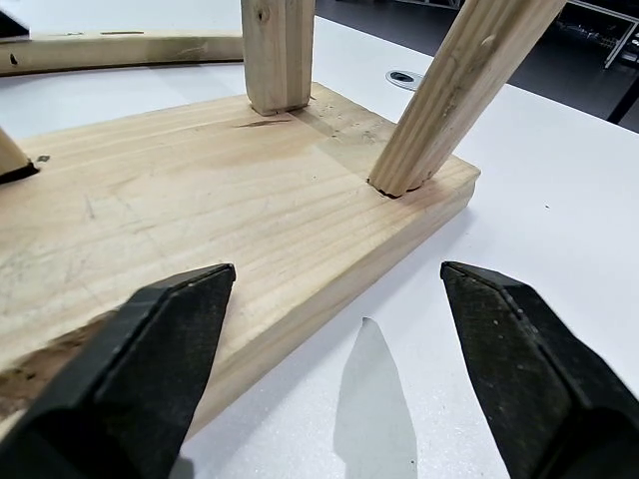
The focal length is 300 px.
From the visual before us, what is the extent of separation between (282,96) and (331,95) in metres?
0.051

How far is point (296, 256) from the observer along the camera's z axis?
0.119 metres

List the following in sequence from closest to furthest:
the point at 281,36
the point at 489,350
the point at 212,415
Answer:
the point at 489,350
the point at 212,415
the point at 281,36

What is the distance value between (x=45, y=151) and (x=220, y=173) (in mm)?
79

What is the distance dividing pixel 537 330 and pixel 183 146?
171 mm

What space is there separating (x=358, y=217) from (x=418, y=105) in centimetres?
5.3

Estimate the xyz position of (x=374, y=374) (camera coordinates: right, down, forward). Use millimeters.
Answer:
(17, 46, 116)

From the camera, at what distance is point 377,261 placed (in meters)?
0.137

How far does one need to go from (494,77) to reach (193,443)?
171mm

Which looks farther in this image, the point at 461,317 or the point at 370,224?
the point at 370,224

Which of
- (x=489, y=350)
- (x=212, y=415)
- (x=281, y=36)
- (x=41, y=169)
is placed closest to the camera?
(x=489, y=350)

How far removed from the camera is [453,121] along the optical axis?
0.128 metres

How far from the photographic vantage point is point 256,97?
196 millimetres

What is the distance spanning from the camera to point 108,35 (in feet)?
0.816

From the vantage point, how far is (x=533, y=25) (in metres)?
0.109

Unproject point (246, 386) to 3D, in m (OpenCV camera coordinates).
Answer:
(-0.029, 0.046, 0.106)

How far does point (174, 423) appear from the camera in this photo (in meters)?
0.066

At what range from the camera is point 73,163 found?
13.7 cm

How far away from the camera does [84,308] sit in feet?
0.298

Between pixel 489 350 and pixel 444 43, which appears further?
pixel 444 43

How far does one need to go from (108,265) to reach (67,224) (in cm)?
2.8

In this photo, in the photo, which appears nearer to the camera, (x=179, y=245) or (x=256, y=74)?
(x=179, y=245)

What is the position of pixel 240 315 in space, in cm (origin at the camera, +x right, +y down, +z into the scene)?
(-2.9, 2.0, 9.9)
